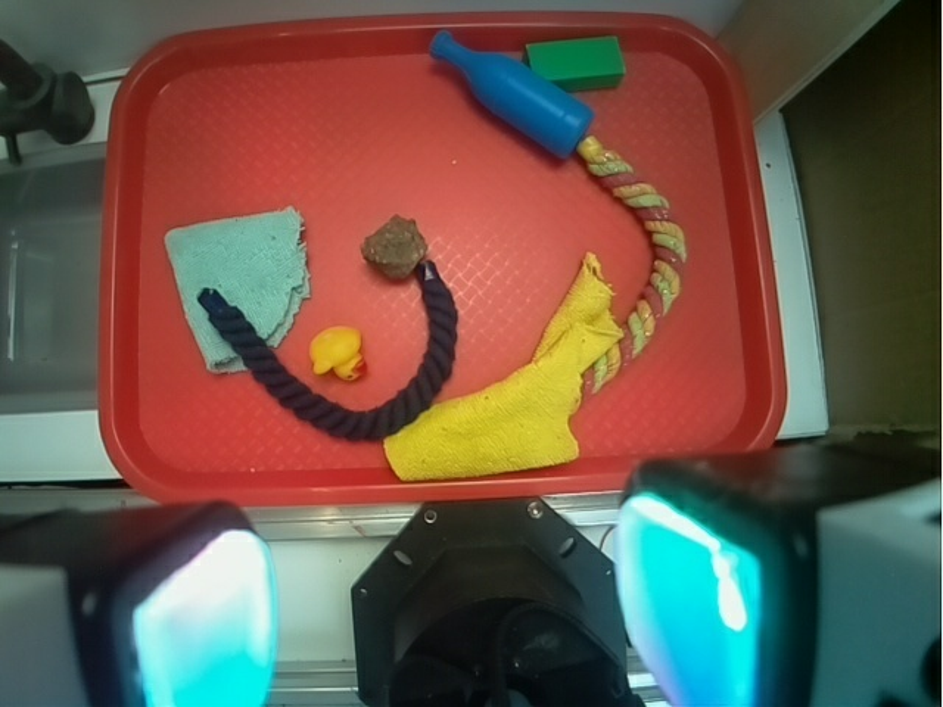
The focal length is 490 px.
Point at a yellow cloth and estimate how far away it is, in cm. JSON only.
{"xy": [509, 405], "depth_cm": 27.6}
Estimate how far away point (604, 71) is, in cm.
30.5
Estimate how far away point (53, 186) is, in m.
0.32
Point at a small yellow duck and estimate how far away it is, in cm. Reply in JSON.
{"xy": [336, 355], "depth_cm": 28.7}
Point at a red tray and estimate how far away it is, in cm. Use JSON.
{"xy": [149, 444], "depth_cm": 29.2}
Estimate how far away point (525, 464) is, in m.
0.28
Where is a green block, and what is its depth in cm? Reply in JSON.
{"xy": [575, 61], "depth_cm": 30.5}
